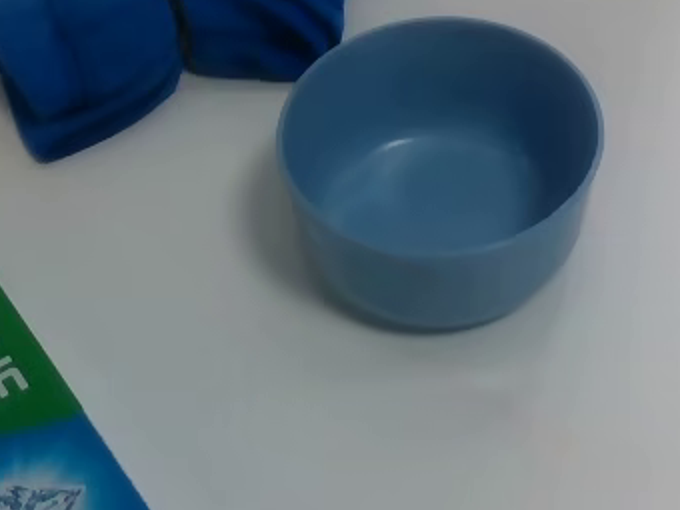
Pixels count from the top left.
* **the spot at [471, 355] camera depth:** 17.8 inches.
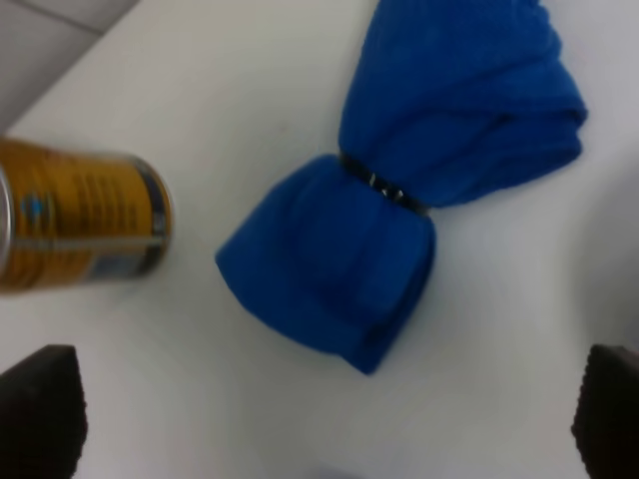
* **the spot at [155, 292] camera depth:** 12.7 inches.
